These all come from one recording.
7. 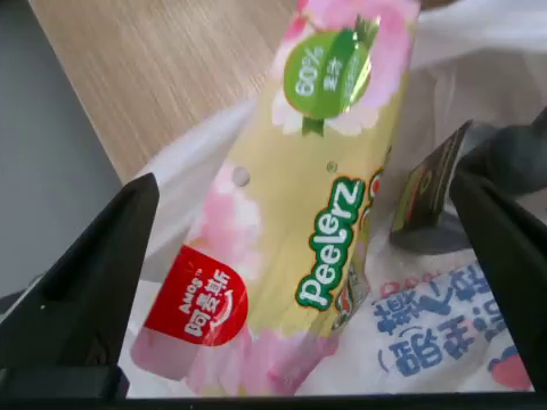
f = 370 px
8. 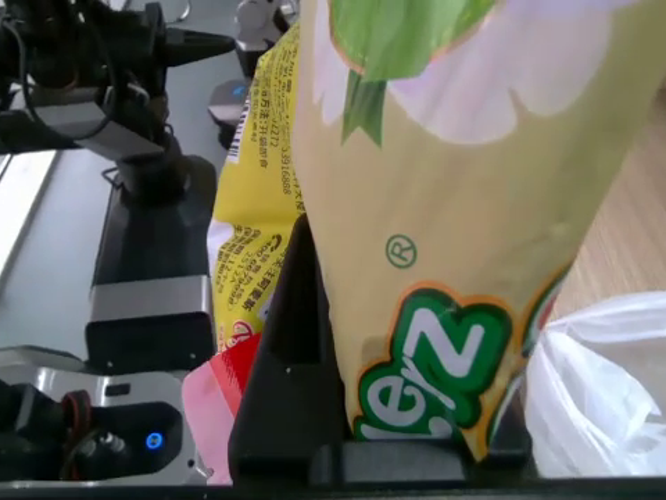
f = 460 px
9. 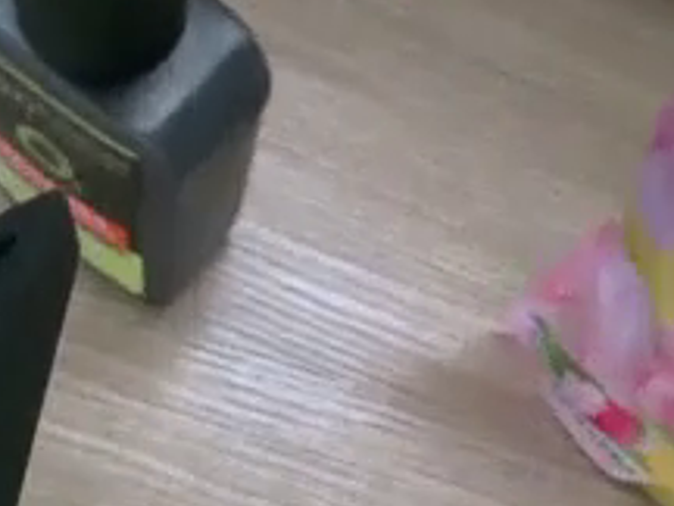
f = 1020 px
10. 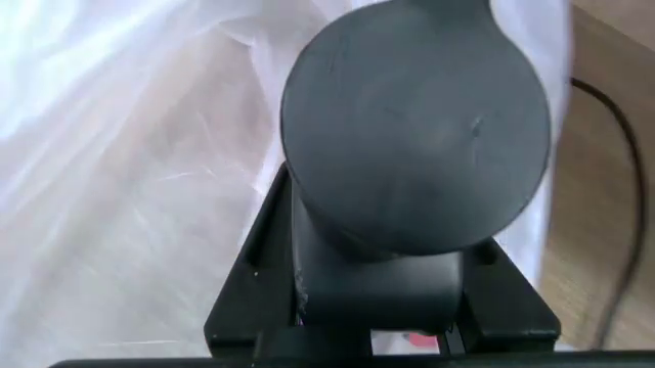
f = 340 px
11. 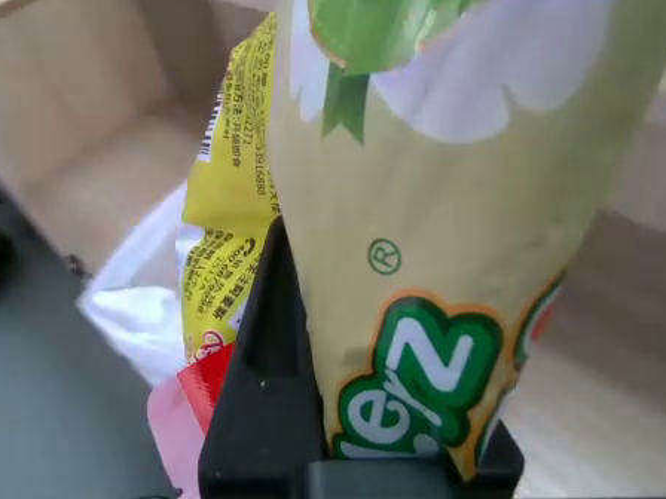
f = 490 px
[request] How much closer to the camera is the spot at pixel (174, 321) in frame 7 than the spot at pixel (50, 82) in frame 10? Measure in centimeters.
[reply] 8.7 cm
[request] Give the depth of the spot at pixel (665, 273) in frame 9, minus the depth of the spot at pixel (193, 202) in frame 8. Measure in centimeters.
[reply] -37.7 cm
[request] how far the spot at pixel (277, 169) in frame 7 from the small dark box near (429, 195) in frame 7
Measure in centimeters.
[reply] around 11.2 cm
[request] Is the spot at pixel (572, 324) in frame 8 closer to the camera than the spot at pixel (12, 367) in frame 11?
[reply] yes
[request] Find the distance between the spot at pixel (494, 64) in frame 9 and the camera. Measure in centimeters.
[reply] around 32.5 cm
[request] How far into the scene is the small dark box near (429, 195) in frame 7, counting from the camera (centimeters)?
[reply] around 20.3 cm
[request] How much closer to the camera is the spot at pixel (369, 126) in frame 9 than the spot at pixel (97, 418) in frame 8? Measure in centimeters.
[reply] 10.5 cm
